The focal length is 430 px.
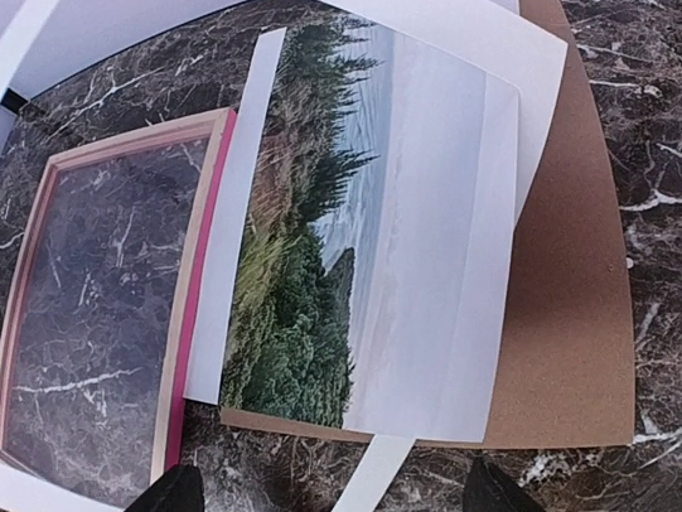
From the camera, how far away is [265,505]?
28.6cm

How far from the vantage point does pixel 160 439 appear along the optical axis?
0.31 metres

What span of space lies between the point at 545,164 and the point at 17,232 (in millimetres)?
685

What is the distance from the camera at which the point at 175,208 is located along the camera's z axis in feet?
1.34

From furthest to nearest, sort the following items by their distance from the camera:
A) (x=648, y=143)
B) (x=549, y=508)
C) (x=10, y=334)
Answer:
(x=10, y=334) → (x=648, y=143) → (x=549, y=508)

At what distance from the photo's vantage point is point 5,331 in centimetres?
44.0

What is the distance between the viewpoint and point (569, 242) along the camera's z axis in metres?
0.27

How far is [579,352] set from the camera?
24.7 centimetres

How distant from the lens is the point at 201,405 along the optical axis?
331mm

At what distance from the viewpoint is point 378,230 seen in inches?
12.68

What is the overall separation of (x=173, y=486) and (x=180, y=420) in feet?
0.93

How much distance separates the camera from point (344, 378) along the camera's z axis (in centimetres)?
29.6

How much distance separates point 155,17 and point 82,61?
0.20 metres

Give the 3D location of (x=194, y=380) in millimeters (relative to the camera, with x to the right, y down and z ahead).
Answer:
(-122, 103, 337)

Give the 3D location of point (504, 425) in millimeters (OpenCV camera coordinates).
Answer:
(106, 108, 249)

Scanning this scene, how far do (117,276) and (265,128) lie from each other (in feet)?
0.71

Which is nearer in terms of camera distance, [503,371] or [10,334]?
[503,371]

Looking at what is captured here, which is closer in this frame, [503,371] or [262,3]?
[503,371]

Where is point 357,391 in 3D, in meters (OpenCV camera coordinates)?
(0.012, 0.093, 0.288)

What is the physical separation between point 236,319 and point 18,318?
0.36 meters

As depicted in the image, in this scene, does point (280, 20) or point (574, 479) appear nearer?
point (574, 479)

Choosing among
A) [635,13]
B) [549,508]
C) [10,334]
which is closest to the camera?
[549,508]

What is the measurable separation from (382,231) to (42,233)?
473mm
